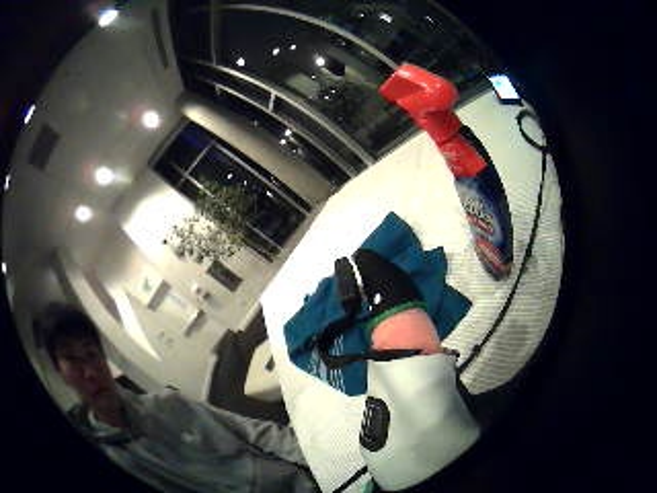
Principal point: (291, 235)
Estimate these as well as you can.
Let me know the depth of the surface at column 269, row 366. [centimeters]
81.3 cm
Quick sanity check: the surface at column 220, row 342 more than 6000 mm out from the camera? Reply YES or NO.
NO
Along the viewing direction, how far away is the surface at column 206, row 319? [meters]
3.015 m
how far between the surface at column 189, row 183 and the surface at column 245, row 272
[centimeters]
245.5 cm
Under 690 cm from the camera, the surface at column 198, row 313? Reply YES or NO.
YES
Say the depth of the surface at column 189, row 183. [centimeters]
324.9 cm
